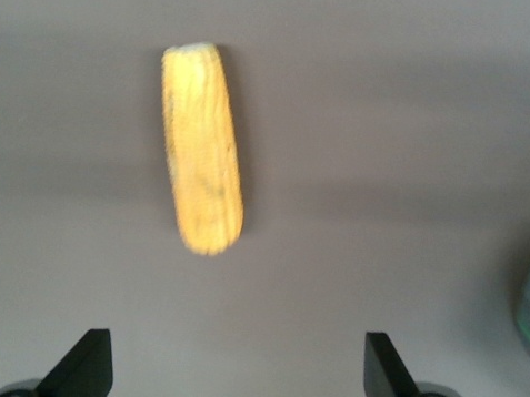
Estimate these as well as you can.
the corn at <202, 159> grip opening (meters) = 0.047
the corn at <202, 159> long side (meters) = 0.153
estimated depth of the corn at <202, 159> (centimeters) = 29.4
